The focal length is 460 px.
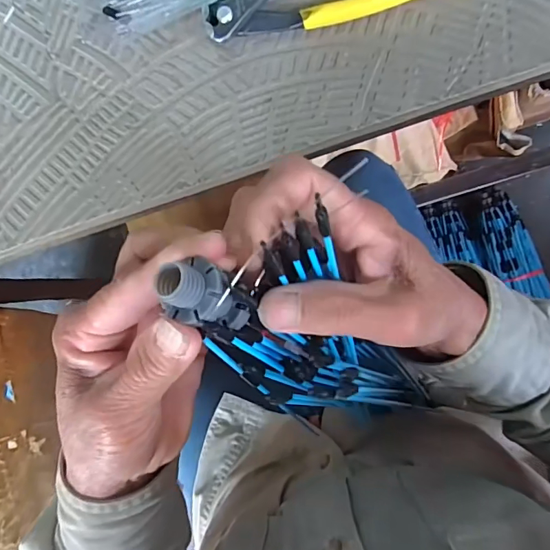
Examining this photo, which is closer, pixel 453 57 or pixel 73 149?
pixel 453 57

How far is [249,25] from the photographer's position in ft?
0.97

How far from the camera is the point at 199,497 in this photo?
1.567ft

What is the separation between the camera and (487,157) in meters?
0.94

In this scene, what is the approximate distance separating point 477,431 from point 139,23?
15.90 inches

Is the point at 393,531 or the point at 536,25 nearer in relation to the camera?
the point at 393,531

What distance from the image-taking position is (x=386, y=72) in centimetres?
29.2

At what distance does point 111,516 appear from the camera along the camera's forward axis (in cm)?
21.8

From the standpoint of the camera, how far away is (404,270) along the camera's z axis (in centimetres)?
19.2

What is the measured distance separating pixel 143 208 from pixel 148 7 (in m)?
0.14

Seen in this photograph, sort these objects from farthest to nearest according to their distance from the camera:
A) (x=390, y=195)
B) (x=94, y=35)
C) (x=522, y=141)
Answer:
(x=522, y=141)
(x=390, y=195)
(x=94, y=35)

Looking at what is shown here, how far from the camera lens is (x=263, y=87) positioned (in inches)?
11.98

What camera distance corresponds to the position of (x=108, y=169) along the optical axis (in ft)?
1.04

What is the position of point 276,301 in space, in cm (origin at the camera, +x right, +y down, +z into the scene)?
(0.1, 1.0, 17.4)

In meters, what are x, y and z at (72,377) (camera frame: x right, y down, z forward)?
(-0.084, 0.042, 0.193)

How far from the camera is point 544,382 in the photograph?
0.25m

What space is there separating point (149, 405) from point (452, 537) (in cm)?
14.2

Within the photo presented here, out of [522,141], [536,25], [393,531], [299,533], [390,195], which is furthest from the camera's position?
[522,141]

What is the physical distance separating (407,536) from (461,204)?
0.79 metres

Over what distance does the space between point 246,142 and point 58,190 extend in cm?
13.7

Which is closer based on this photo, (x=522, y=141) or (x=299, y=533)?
(x=299, y=533)

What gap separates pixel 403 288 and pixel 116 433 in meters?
0.13

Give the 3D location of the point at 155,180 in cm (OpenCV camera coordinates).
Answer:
(-8.1, -6.5, 31.4)
